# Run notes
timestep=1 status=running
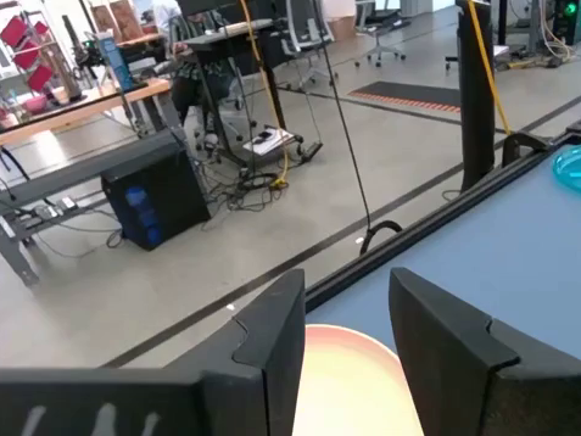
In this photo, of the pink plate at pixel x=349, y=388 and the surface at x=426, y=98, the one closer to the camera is the pink plate at pixel x=349, y=388.
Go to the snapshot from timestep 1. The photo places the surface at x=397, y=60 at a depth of 4.9 m.
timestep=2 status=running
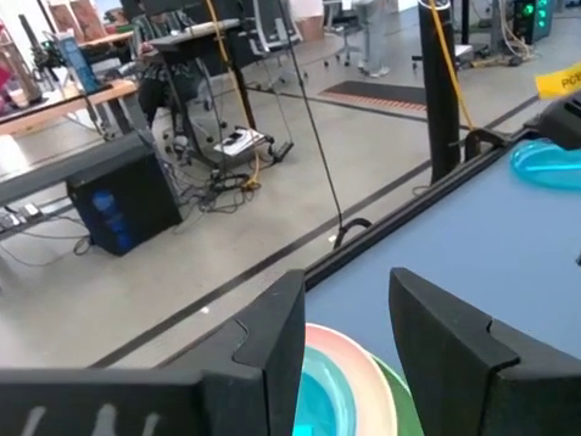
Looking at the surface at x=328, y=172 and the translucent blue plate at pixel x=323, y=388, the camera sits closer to the translucent blue plate at pixel x=323, y=388.
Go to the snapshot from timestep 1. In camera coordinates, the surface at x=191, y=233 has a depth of 2.4 m.
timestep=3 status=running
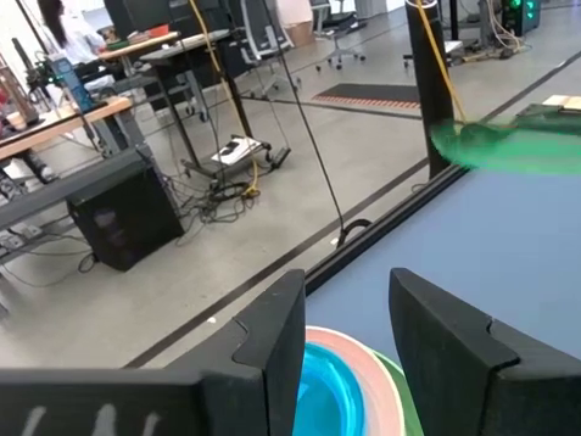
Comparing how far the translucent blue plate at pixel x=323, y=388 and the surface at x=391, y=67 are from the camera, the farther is the surface at x=391, y=67.
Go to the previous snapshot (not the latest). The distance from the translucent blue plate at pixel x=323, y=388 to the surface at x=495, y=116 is 3.2 m.
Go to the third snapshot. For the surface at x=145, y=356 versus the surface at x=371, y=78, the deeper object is the surface at x=371, y=78.
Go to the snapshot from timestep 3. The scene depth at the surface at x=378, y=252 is 0.5 m.
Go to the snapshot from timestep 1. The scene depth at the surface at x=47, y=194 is 2.2 m.
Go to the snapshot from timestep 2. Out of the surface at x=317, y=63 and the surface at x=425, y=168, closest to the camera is the surface at x=425, y=168.
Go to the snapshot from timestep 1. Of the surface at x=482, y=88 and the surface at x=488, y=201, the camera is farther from the surface at x=482, y=88.
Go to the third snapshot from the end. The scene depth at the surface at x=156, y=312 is 1.9 m.
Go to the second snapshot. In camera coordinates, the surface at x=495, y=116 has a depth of 2.9 m.
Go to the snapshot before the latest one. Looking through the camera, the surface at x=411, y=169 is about 2.5 m away.
